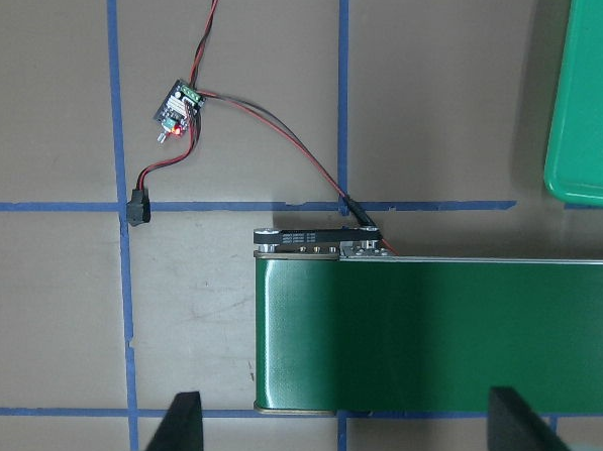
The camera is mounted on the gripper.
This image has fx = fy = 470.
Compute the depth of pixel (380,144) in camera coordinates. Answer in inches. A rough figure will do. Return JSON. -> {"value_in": 20}
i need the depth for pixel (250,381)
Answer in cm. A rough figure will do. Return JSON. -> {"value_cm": 53}
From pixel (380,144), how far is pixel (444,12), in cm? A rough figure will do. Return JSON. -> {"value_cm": 15}
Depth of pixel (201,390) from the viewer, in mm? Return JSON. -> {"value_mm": 532}
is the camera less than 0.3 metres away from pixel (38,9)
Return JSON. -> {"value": false}
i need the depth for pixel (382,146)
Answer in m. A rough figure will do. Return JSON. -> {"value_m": 0.50}
